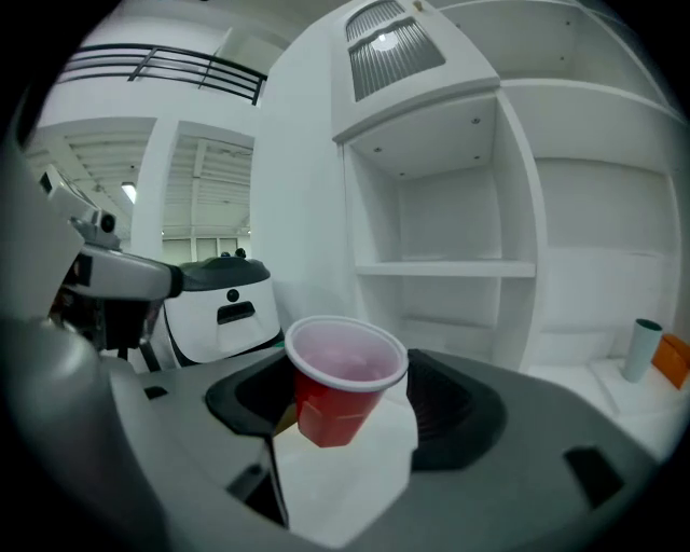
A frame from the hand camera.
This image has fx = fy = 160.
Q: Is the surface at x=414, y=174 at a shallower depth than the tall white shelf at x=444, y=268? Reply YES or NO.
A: NO.
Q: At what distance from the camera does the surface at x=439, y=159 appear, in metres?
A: 0.289 m from the camera.
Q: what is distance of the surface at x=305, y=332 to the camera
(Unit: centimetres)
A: 8.9 cm.
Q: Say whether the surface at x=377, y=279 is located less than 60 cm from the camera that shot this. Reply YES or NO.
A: YES.
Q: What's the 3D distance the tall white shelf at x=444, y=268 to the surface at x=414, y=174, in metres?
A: roughly 0.305 m
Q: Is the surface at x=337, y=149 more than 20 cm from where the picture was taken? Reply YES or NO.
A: YES.
